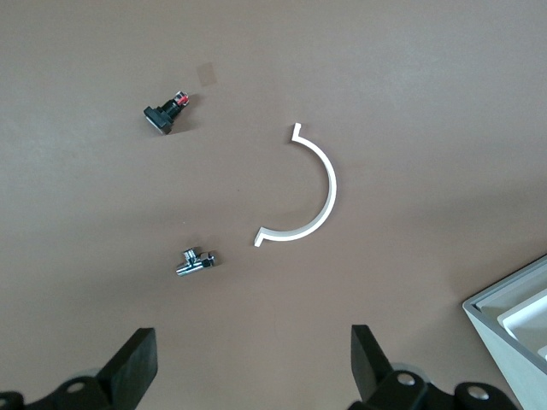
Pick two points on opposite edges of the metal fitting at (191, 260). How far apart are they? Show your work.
Physical size ≈ 5.4 cm
Opposite edges: (180, 264), (211, 254)
Size in pixels = √((211 − 180)² + (264 − 254)²) = 33 px
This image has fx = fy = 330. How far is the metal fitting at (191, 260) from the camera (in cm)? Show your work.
Distance from the camera = focal length × physical size / size in pixels = 330 × 5.4 / 33 = 54.0 cm
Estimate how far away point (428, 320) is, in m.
0.561
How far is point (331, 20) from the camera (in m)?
0.465
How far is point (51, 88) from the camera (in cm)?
47.7
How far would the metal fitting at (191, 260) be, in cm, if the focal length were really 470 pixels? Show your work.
Distance from the camera = focal length × physical size / size in pixels = 470 × 5.4 / 33 = 76.9 cm
